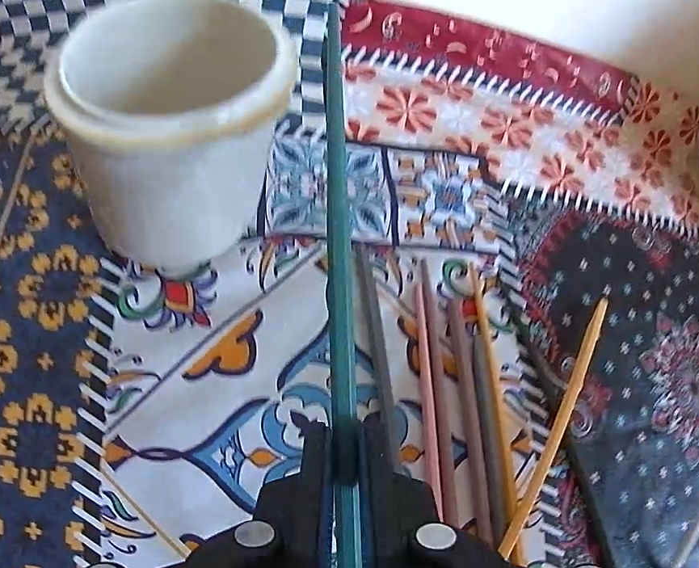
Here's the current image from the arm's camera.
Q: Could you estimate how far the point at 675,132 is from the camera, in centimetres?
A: About 37.3 cm
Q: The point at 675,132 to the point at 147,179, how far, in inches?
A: About 17.4 in
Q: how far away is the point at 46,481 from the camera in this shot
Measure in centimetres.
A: About 15.7 cm
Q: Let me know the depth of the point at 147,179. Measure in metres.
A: About 0.153 m
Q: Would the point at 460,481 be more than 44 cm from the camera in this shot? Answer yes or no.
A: No
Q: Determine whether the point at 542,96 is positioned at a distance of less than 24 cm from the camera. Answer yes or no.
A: No
